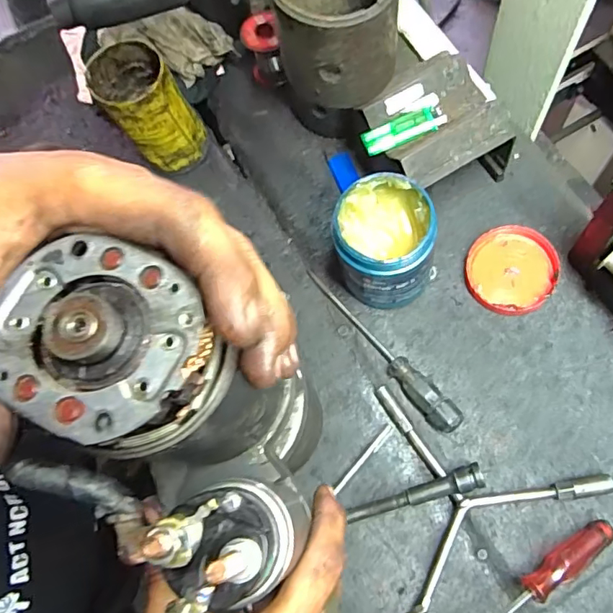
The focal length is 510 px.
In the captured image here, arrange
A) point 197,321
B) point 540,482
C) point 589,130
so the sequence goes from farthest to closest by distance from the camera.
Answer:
1. point 589,130
2. point 540,482
3. point 197,321

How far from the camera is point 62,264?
18.7 cm

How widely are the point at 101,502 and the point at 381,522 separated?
32.3 cm

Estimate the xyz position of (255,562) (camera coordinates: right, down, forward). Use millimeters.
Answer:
(-18, 96, 191)

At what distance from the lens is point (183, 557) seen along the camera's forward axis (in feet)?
0.621

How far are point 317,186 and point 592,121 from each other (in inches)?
29.11

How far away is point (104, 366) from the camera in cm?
17.3

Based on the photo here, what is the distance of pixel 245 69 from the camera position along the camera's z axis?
0.648 meters

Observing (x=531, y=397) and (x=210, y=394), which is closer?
(x=210, y=394)

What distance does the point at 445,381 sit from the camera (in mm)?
480

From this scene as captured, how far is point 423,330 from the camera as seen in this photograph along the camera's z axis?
0.504 metres

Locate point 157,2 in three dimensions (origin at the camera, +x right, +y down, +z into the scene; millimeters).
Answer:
(-97, -204, 381)

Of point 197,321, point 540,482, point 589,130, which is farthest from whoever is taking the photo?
point 589,130

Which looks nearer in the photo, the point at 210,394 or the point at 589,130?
the point at 210,394

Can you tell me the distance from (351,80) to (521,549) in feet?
1.347

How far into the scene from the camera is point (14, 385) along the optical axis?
17.5cm

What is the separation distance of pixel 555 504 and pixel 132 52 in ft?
1.911

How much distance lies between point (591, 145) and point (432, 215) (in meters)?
0.845

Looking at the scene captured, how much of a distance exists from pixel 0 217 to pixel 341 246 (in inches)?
11.27

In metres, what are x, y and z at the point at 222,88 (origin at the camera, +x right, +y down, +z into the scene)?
(-0.095, -0.258, 0.654)

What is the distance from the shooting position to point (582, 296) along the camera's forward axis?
48.8cm

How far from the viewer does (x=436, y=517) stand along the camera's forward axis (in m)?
0.445
